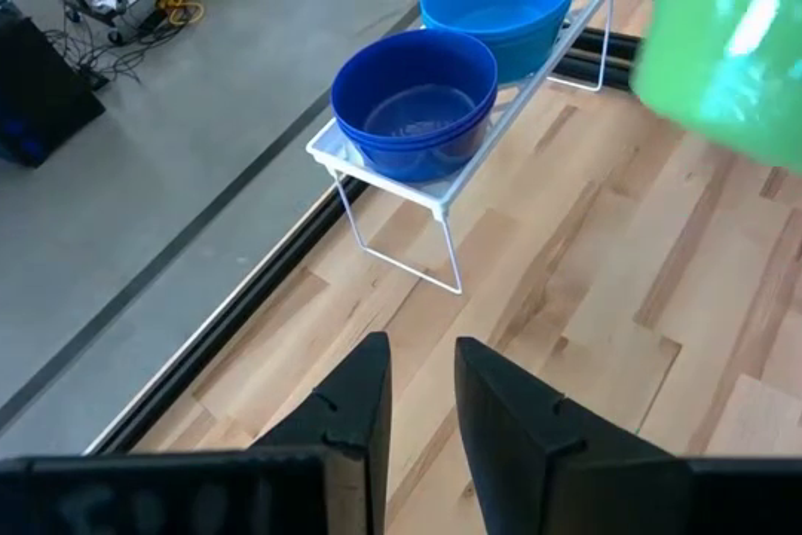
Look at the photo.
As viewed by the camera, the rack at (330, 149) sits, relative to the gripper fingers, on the left.
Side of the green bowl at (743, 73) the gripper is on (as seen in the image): left
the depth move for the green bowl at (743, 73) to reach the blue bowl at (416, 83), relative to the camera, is farther
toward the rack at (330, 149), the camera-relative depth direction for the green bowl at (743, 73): farther
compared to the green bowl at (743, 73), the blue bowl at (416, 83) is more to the left in this shot.
